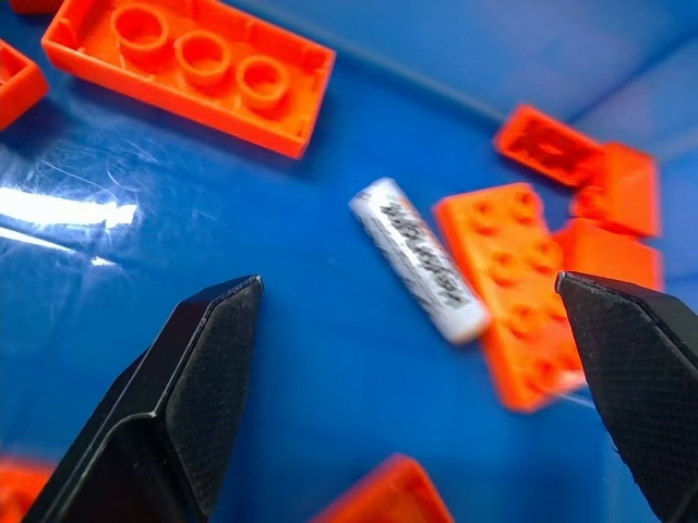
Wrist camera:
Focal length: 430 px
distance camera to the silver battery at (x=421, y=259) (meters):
0.11
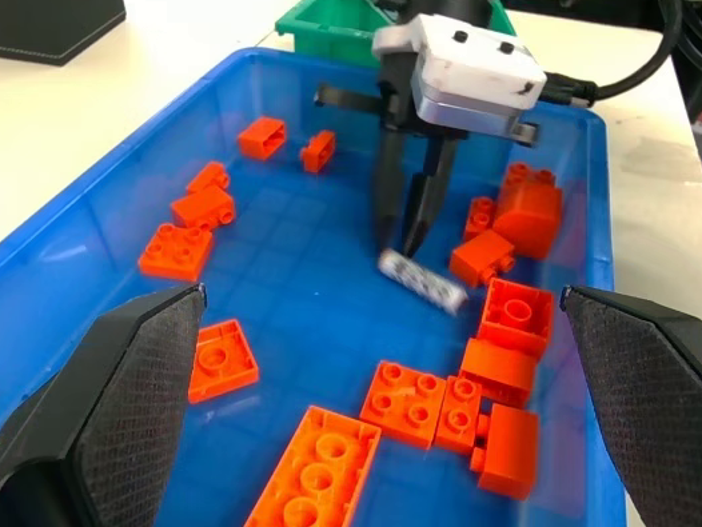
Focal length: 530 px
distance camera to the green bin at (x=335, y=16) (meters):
0.43
